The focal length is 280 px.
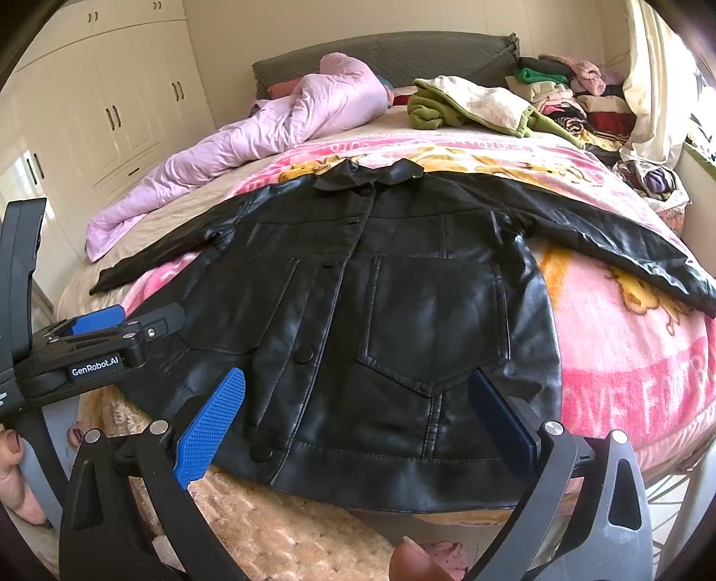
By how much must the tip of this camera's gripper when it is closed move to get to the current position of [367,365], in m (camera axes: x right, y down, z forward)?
(0.008, 0.024, 0.095)

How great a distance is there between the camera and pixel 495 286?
24.8 centimetres

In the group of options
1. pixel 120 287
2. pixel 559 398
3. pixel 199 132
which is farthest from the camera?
pixel 199 132

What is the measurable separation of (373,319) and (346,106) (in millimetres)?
1046

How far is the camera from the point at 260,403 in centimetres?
20.5

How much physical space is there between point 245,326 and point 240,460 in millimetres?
139

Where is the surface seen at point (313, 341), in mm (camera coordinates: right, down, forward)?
(-39, 44, 248)

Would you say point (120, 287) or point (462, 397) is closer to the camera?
point (462, 397)

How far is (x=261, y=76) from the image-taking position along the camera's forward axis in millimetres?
1705

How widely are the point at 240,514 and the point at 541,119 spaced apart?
1398 mm

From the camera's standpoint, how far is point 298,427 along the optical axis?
0.194 meters

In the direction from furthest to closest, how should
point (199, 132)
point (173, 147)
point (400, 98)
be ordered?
point (199, 132) → point (173, 147) → point (400, 98)

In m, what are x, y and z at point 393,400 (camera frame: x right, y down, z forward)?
(0.028, 0.083, 0.199)

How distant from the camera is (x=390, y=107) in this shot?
56.52 inches

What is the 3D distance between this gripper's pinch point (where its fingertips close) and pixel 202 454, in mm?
82

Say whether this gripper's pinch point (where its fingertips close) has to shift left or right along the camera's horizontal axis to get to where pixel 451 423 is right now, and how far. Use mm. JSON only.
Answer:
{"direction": "right", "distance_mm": 69}

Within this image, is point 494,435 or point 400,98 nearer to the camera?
point 494,435

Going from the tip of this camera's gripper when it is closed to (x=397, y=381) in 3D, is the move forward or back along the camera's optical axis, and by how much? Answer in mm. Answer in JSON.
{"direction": "forward", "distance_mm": 80}

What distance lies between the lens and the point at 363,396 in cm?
20.7

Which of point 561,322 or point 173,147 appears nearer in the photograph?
point 561,322

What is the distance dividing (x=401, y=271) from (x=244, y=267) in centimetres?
19.5

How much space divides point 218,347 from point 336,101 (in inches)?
41.09

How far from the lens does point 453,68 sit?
139.4cm

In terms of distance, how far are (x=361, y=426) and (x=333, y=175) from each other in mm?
441

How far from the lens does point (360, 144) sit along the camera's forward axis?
0.720 m

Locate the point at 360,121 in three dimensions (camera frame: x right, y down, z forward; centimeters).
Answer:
(1.9, -75.8, 104.4)

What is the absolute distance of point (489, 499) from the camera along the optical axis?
13.1 centimetres
